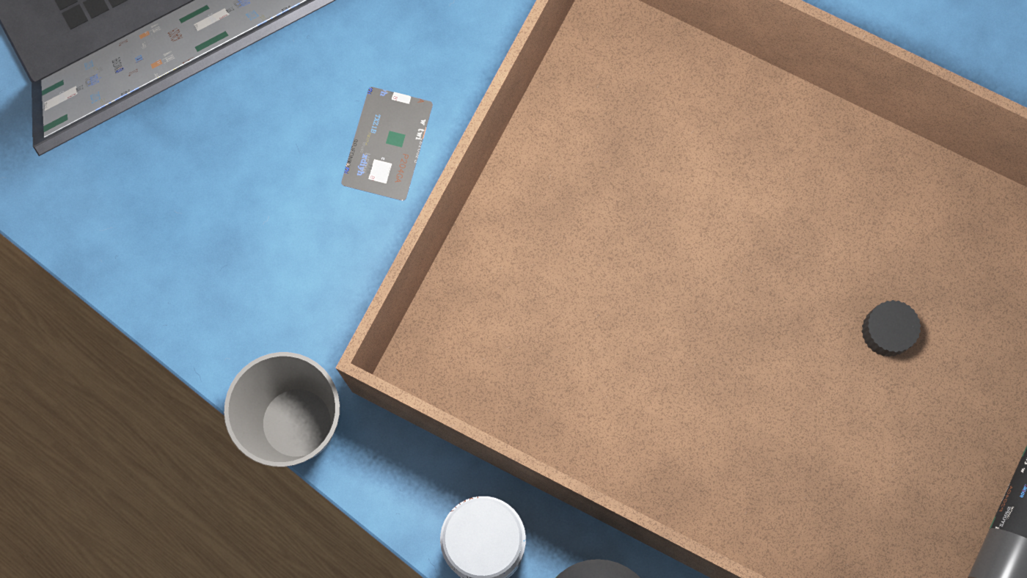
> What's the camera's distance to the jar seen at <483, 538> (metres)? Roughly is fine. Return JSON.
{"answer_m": 1.1}
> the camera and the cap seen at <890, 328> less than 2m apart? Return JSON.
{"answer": true}
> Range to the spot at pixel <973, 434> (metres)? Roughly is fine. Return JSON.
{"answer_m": 1.2}
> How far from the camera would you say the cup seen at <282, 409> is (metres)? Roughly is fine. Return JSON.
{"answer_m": 1.2}
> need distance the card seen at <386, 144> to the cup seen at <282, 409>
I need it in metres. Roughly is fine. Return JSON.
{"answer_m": 0.2}
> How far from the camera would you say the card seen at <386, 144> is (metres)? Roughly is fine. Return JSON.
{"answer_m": 1.3}
